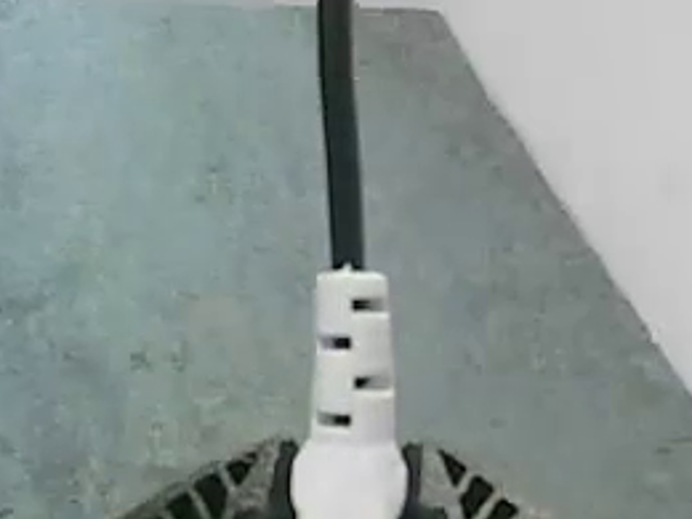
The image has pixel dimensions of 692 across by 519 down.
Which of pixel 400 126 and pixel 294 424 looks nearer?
pixel 294 424

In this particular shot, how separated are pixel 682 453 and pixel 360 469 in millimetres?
515

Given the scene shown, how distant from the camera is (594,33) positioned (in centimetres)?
69.0

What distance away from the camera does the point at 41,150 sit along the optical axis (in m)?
0.594

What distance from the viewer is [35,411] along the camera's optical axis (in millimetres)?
491

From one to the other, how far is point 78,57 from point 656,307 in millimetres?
342

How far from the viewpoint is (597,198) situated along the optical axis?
69.3 cm

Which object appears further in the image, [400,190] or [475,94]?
[475,94]

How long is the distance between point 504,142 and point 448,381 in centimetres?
21.0

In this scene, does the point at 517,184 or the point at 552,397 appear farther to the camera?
the point at 517,184

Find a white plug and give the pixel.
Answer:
(352, 368)

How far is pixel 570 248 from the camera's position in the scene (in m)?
0.685

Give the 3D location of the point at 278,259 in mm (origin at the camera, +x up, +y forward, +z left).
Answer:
(0, 597, 33)

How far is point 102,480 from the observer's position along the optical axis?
47.9cm

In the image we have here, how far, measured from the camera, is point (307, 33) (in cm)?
74.2

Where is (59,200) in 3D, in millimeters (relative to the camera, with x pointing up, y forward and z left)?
(28, 575, 134)

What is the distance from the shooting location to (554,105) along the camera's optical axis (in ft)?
2.366

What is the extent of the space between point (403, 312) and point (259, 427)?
0.112 metres
